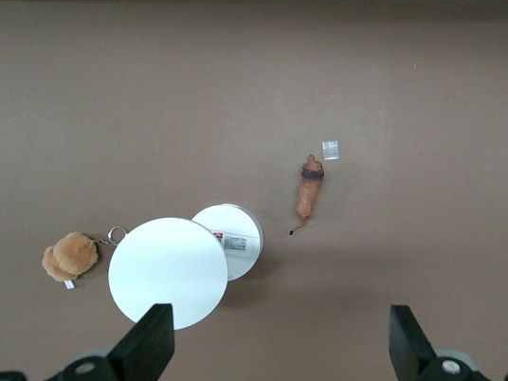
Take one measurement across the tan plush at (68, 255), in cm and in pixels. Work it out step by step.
Physical size ≈ 5.9 cm
Edge pixels: (59, 241), (81, 273)
Size in the image = √((81 − 59)² + (273 − 241)²) = 39 px
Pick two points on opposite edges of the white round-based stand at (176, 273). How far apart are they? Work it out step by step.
Physical size ≈ 11.7 cm
Edge pixels: (110, 260), (226, 283)
Size in the image = √((226 − 110)² + (283 − 260)²) = 118 px
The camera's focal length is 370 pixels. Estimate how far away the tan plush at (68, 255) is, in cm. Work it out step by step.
Distance = focal length × physical size / size in the image = 370 × 5.9 / 39 = 56.0 cm
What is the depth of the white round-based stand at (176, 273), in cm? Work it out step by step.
Distance = focal length × physical size / size in the image = 370 × 11.7 / 118 = 36.7 cm
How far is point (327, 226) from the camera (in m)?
0.60
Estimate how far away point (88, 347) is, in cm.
59.2
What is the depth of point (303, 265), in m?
0.59
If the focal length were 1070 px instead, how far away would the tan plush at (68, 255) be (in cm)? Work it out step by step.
Distance = focal length × physical size / size in the image = 1070 × 5.9 / 39 = 161.9 cm
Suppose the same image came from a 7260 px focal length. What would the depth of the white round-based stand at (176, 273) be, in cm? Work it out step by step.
Distance = focal length × physical size / size in the image = 7260 × 11.7 / 118 = 719.8 cm
